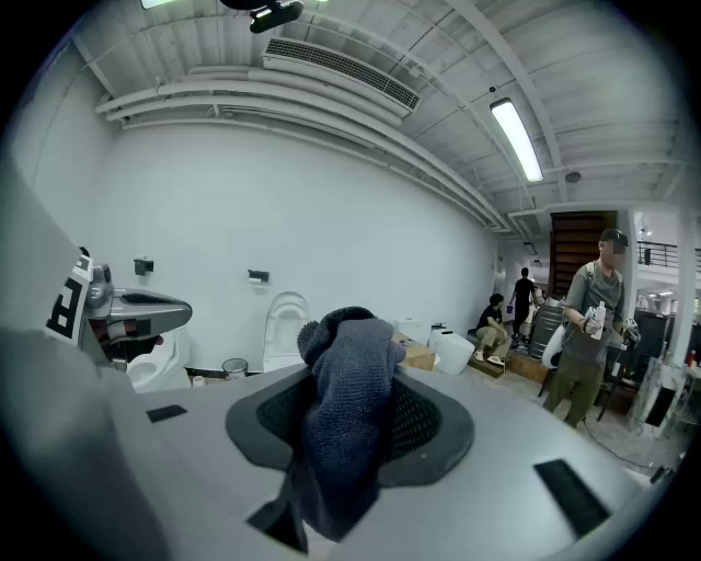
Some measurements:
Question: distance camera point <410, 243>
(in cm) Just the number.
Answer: 198.1

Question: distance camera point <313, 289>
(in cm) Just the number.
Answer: 154.7

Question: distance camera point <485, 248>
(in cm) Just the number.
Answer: 288.7

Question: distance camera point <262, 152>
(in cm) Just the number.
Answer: 119.8

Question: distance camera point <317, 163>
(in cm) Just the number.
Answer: 142.3

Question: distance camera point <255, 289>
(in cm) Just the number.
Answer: 133.3

